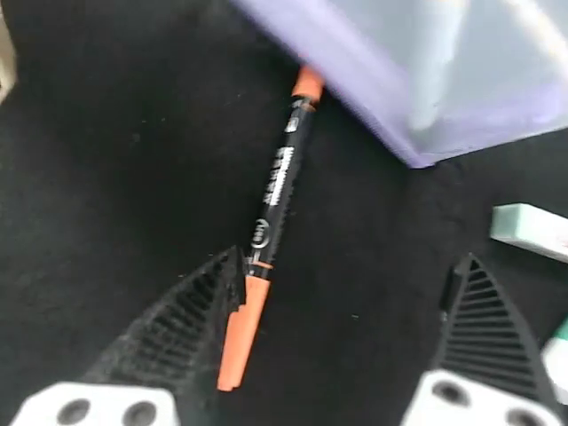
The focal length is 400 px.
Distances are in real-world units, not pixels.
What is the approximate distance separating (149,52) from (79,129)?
4.1 cm

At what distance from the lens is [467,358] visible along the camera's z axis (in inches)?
3.32

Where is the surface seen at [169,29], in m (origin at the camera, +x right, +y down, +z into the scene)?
(-0.049, -0.074, 0.162)

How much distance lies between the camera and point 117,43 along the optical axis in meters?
0.157

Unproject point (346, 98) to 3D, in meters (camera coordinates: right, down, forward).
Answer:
(0.024, -0.049, 0.170)

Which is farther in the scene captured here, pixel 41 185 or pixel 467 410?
pixel 41 185

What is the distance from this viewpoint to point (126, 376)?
84 millimetres

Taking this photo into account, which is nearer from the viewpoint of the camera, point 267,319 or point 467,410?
point 467,410

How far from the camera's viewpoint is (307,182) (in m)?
0.171

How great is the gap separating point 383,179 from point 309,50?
0.211 feet

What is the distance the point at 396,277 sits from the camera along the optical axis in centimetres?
17.8

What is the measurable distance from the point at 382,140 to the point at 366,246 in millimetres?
49

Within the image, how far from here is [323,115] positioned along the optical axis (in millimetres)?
176

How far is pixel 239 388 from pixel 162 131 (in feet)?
0.346

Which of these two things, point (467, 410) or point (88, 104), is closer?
point (467, 410)

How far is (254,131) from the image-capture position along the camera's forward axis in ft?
0.555

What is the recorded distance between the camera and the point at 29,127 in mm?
144

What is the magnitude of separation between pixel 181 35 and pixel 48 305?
0.377ft

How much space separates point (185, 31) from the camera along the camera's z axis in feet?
0.535

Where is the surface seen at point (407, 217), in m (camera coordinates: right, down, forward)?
(0.053, 0.002, 0.182)

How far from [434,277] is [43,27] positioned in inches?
7.44
